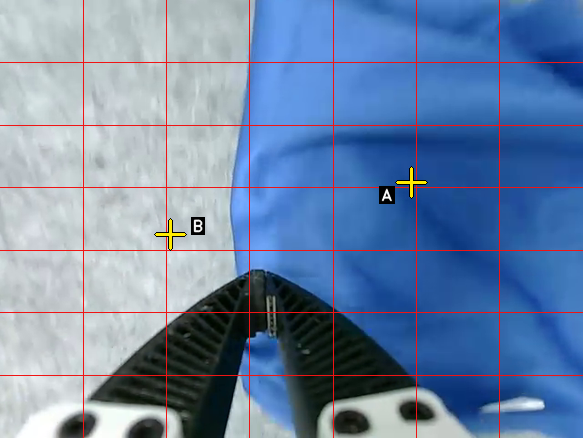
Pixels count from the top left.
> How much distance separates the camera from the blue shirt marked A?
0.150 m
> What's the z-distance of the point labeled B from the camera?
0.177 m
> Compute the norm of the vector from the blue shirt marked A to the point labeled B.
0.100 m
